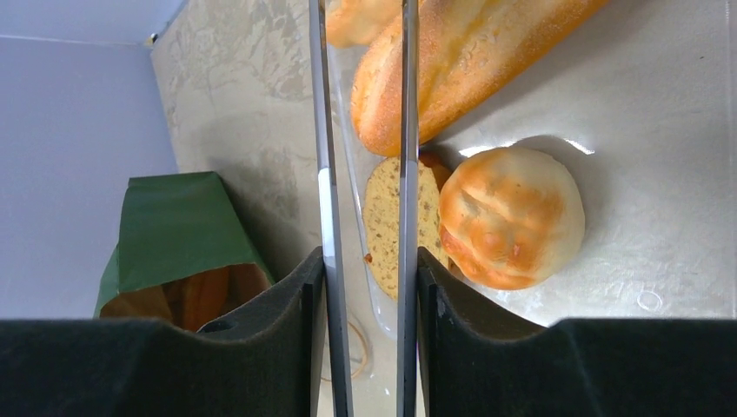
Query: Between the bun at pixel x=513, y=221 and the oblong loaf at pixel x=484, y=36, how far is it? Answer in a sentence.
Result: It's about 85 mm.
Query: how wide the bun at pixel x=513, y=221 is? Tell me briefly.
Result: Close to 72 mm.
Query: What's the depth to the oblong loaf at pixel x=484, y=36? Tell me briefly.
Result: Somewhere near 166 mm.
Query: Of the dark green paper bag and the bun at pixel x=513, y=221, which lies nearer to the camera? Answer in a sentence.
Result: The bun sits closer.
